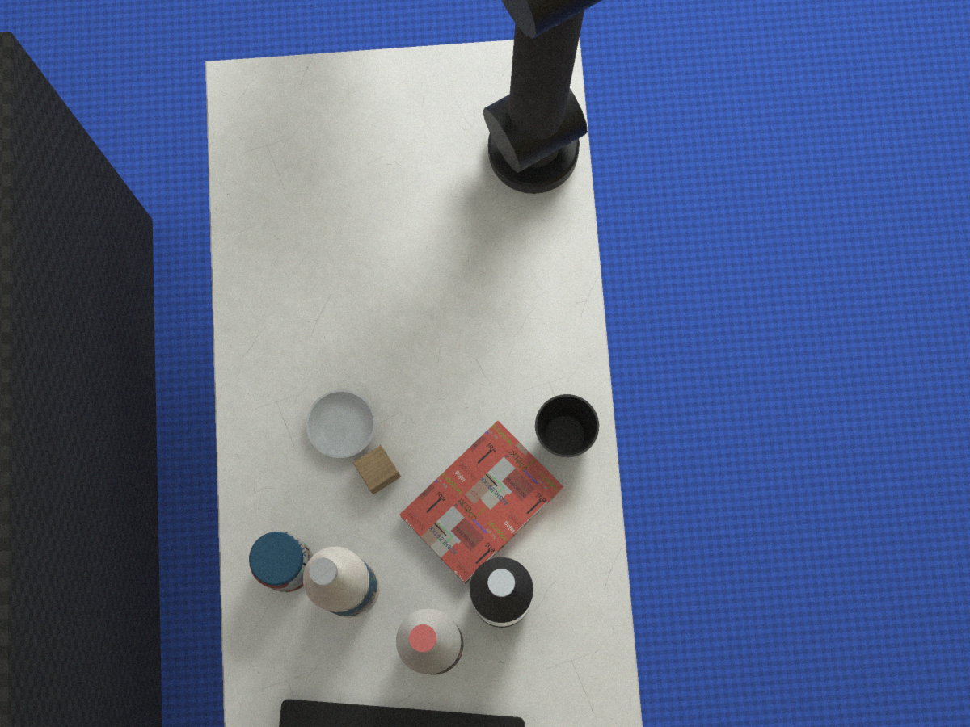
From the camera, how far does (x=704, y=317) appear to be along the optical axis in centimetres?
266.8

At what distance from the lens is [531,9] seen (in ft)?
4.666

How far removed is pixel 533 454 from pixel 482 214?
13.65 inches

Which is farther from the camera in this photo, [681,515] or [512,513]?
[681,515]

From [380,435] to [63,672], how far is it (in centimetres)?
55.5

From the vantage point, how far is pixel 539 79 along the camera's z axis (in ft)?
5.441

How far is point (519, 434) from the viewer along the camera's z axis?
1922 mm

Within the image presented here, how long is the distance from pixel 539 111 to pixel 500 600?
0.600 meters

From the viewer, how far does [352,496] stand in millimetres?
1907

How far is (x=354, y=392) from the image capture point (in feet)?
6.291

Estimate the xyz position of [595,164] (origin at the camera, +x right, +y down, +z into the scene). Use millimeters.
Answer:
(212, -383, 2738)

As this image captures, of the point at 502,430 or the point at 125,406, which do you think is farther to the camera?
the point at 125,406

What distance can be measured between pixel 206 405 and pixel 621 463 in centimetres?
77.5

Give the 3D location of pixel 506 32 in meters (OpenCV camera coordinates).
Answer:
(0.042, -0.652, 2.801)

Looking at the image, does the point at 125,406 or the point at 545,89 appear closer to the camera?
the point at 545,89

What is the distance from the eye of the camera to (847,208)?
271.2cm

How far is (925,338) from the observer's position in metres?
2.654
